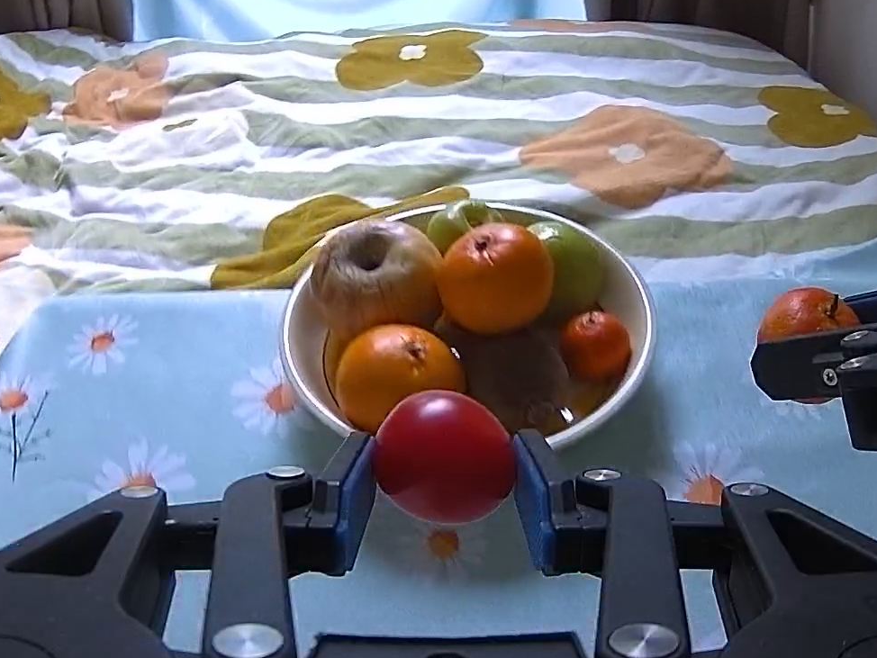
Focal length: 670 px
[request] Tell me if the glossy red tomato would slide into a 2 cm opening without touching the sides.
[reply] no
[request] Depth to the glossy red tomato, please. I need it in cm.
[reply] The camera is separated from the glossy red tomato by 13.6 cm.
